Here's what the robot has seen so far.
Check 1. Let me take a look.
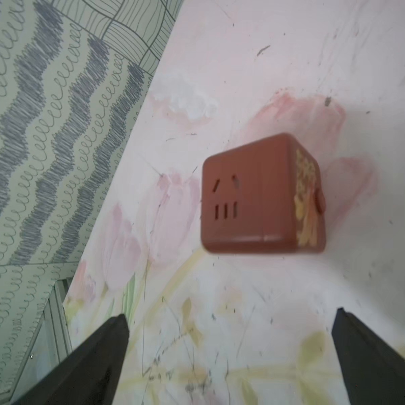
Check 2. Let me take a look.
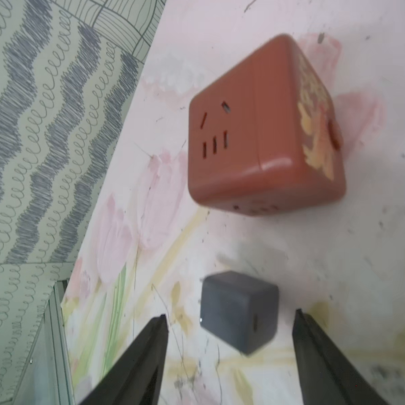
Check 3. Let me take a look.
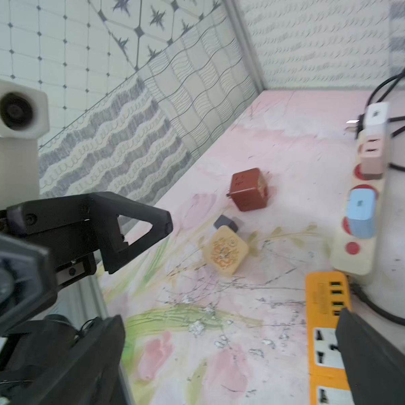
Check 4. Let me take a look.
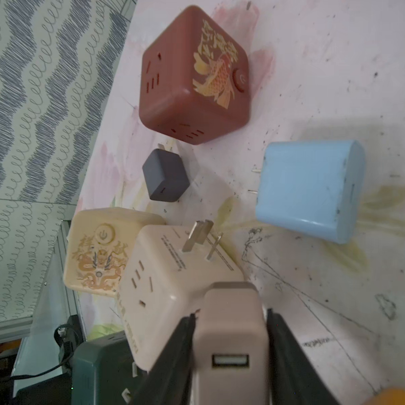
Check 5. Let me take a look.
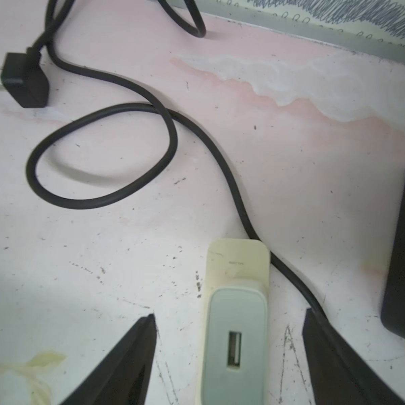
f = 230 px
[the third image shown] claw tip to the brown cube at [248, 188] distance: 32.5 centimetres.
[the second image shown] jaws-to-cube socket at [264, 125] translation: Right: 1.3 centimetres, then up: 7.3 centimetres, then forward: 2.2 centimetres.
